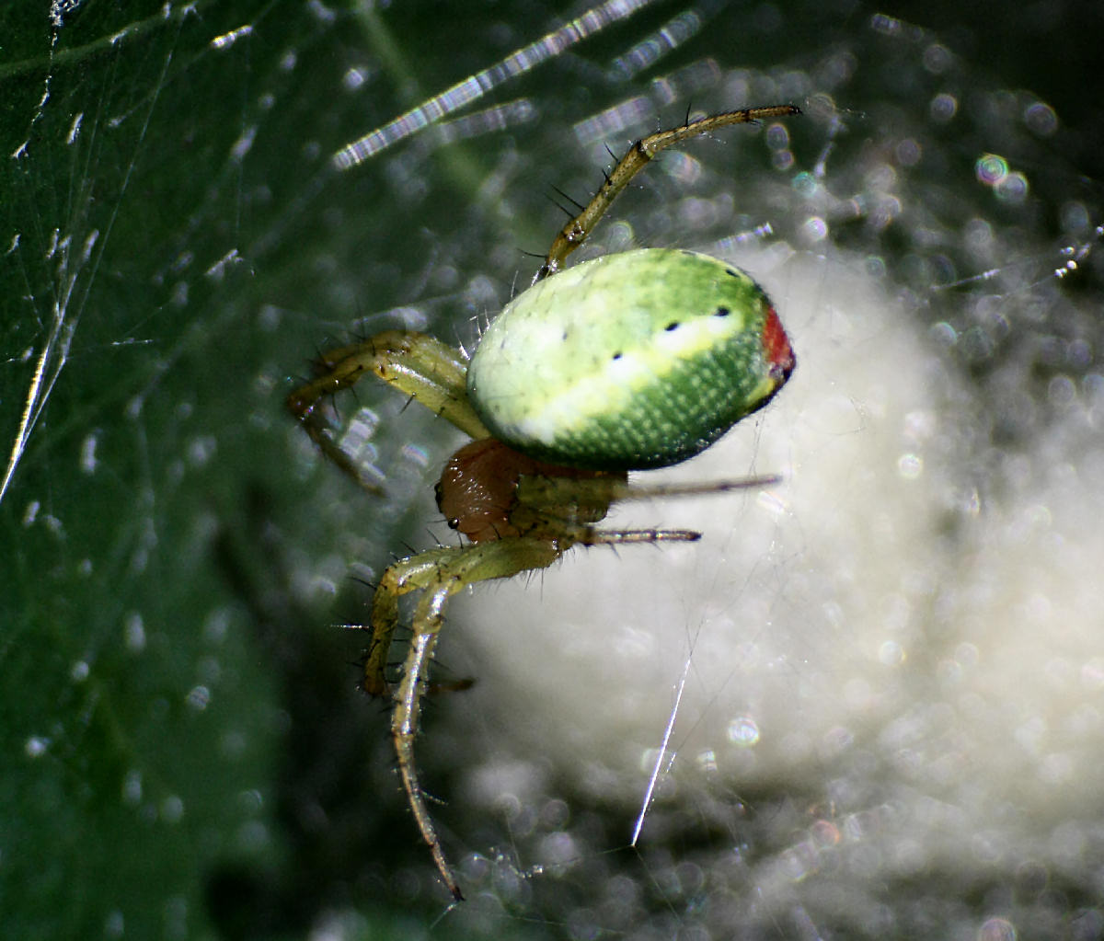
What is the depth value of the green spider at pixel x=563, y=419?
20 millimetres
